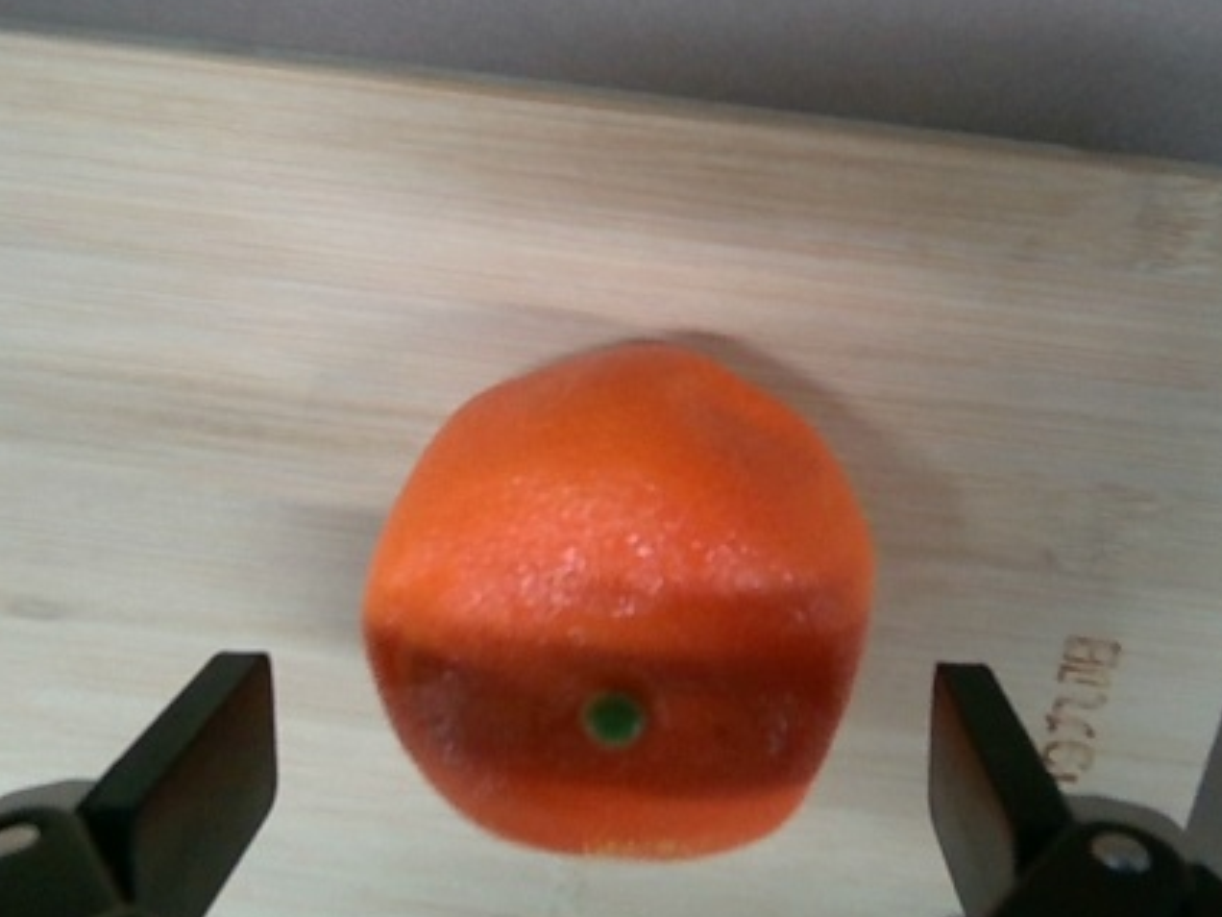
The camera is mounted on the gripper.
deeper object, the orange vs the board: the board
